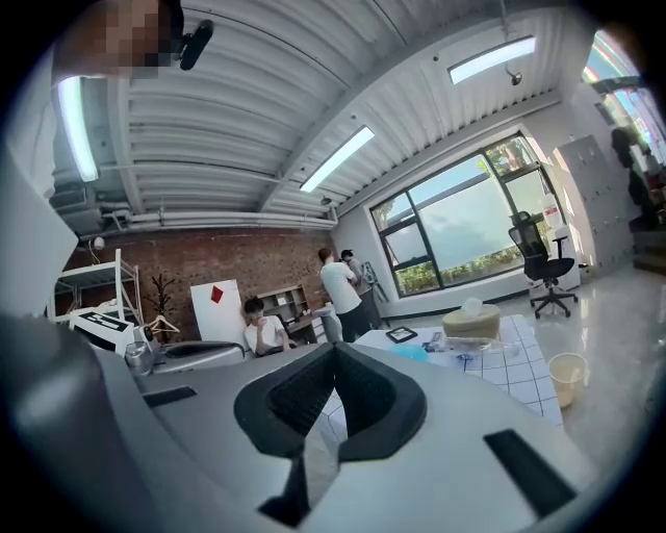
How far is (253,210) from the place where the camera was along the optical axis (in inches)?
104.94

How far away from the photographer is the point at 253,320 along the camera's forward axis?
1574 millimetres

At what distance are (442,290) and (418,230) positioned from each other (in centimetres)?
125.3

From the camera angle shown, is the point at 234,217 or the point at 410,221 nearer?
the point at 234,217

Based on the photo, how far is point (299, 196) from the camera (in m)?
2.76

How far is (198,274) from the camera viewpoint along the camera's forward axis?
183.5 cm

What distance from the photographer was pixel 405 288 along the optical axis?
320.6 centimetres

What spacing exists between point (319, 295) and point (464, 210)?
3205mm

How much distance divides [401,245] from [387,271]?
62.5cm

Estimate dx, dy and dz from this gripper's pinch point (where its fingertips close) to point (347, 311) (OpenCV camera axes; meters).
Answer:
(0.168, 0.466, 1.679)

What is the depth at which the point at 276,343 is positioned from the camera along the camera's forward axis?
5.157 ft

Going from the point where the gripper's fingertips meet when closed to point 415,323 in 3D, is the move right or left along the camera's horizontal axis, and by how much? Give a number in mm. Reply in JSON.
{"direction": "right", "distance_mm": 1509}

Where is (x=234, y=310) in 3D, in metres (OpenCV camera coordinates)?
(-1.107, 0.492, 1.577)

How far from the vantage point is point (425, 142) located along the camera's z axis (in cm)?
199.8

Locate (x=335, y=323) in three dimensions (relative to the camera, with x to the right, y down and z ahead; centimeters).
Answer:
(4.1, 92.4, 250.9)

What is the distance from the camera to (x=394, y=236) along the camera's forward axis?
323.8 cm

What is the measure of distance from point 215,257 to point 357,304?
2.15m

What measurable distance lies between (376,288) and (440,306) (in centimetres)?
125.2

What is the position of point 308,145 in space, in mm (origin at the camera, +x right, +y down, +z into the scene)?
(-274, -1360, 1496)

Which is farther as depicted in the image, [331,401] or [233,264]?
[233,264]

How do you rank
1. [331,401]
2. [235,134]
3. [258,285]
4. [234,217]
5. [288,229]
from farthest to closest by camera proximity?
[288,229] → [258,285] → [234,217] → [235,134] → [331,401]

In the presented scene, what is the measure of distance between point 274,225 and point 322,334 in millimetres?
2113

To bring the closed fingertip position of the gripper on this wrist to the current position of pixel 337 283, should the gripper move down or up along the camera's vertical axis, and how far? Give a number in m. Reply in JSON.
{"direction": "down", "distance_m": 0.142}

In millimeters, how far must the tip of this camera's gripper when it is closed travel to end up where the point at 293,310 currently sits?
2727

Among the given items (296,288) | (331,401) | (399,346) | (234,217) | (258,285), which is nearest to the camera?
(331,401)

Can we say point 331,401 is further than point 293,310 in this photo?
No

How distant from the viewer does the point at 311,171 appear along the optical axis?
2193 mm
